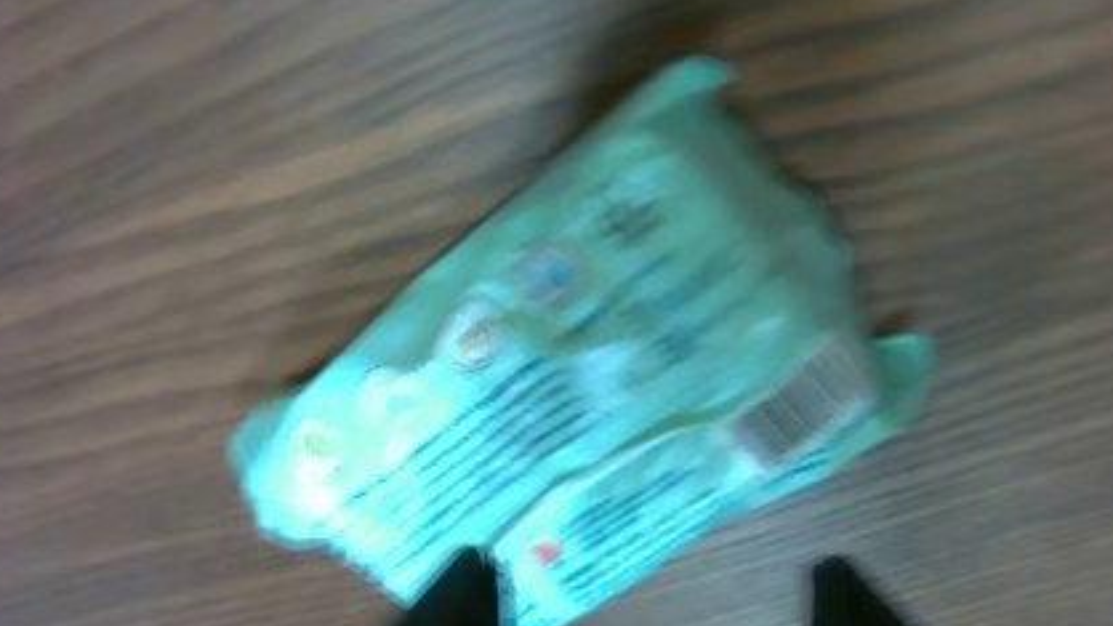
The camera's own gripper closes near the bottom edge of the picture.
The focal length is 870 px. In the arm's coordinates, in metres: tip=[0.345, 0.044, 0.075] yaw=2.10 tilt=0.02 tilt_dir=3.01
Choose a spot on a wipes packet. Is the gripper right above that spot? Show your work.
Wipes packet: at (621, 374)
Going straight down, the gripper lands at: (673, 373)
Offset right in the image ~ -0.008 m
Offset up in the image ~ 0.000 m
Image right, in the arm's axes = (cos(yaw), sin(yaw)) = (cos(2.10), sin(2.10)) = (-0.505, 0.863)
Image up, in the arm's axes = (-sin(yaw), cos(yaw)) = (-0.863, -0.505)
Move = offset right * image right + offset up * image up = -0.008 * (-0.505, 0.863) + 0.000 * (-0.863, -0.505) = (0.004, -0.007) m
New position = tip + move = (0.345, 0.044) + (0.004, -0.007) = (0.349, 0.037) m
Length of the move = sqrt(0.004**2 + (-0.007)**2) = 0.008 m
Lined up (within 0.02 m)? 0.008 < 0.02, so yes
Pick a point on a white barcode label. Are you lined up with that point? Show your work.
White barcode label: at (824, 398)
Going straight down, the gripper lands at: (673, 373)
Offset right in the image ~ 0.025 m
Offset up in the image ~ -0.007 m
Image right, in the arm's axes = (cos(yaw), sin(yaw)) = (cos(2.10), sin(2.10)) = (-0.505, 0.863)
Image up, in the arm's axes = (-sin(yaw), cos(yaw)) = (-0.863, -0.505)
Move = offset right * image right + offset up * image up = 0.025 * (-0.505, 0.863) + (-0.007) * (-0.863, -0.505) = (-0.007, 0.025) m
New position = tip + move = (0.345, 0.044) + (-0.007, 0.025) = (0.338, 0.069) m
Length of the move = sqrt((-0.007)**2 + 0.025**2) = 0.026 m
Lined up (within 0.02 m)? 0.026 >= 0.02, so no
